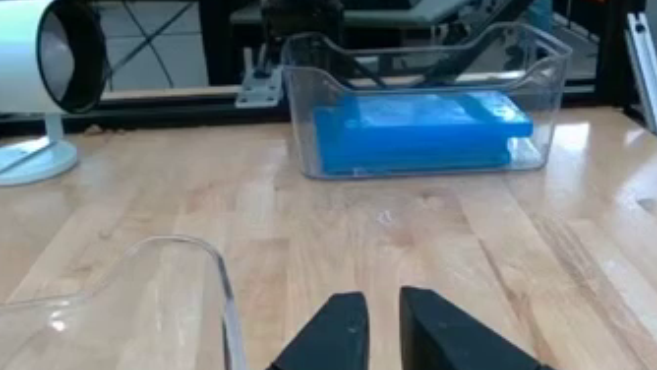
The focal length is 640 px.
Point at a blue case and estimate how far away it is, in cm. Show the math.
Position in the image: (412, 130)
Edge pixels: (317, 135), (532, 127)
Span in the image = √((532 − 317)² + (135 − 127)²) = 215 px
Real span ≈ 20.1 cm
Distance from the camera = focal length × real span / span in the image = 640 × 20.1 / 215 = 59.8 cm
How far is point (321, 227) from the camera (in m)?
0.524
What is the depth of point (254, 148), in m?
0.701
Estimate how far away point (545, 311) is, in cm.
40.3
